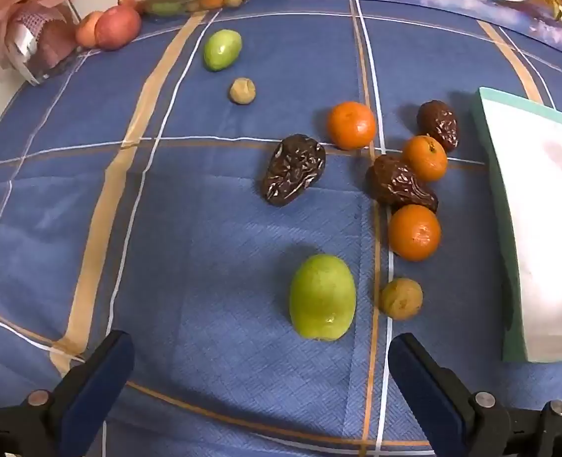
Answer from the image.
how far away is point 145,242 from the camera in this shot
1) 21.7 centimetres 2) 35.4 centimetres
1
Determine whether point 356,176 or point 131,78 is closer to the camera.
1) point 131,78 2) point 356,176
2
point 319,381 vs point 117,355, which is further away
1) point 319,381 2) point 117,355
1
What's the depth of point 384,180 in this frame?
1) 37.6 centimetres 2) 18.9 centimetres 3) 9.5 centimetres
2
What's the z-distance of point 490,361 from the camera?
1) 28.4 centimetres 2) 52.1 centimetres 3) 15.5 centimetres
3
